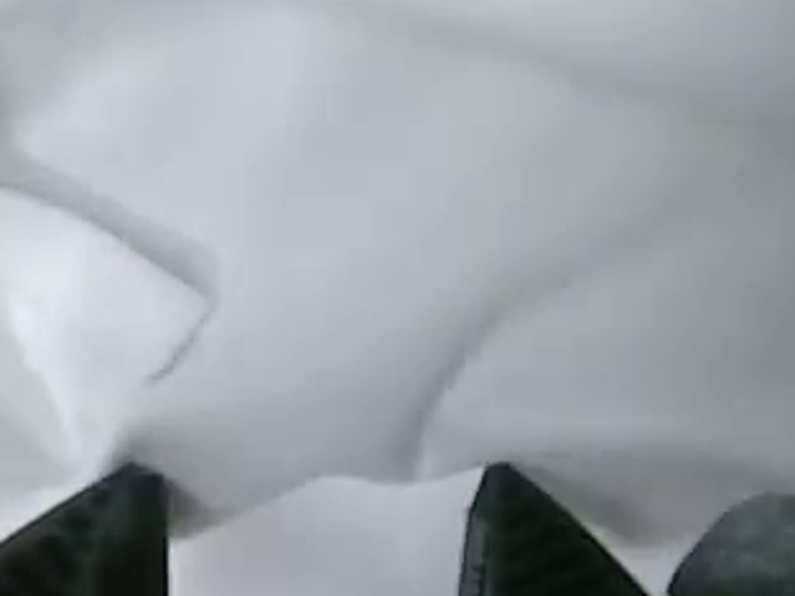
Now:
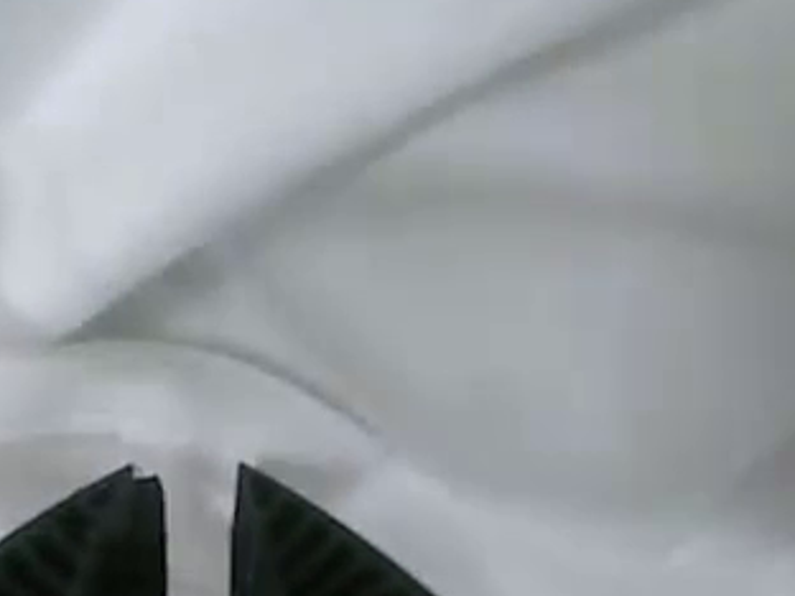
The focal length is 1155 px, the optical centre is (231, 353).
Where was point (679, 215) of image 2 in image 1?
[535, 70]
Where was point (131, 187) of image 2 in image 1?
out of view
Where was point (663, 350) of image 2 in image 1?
[517, 227]
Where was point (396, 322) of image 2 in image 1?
[222, 177]
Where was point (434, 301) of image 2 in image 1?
[264, 156]
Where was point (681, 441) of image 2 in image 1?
[535, 333]
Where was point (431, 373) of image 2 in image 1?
[263, 238]
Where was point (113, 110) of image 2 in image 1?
out of view
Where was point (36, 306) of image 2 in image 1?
out of view
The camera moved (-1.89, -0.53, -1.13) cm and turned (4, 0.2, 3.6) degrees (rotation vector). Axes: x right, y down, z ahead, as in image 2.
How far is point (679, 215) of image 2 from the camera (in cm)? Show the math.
In image 1: (535, 70)
Lens distortion: small
Without the rotation = (535, 70) rotated by (-4, -0.2, -3.6) degrees = (511, 136)
Disparity in x = 511 - 679 = -168 px
Pixels from centre = 511 - 231 = 280 px
Depth = (focal length * move right - pixels from centre * move ahead) / disparity = (1155 * (-1.89) - 280 * (-1.13)) / (-168) = (-2182.95 - (-316.4)) / (-168) = -1866.55 / (-168) = 11.1 cm
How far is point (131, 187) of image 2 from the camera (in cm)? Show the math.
In image 1: out of view, so can't triangulate
Depth ≈ 11.0 cm
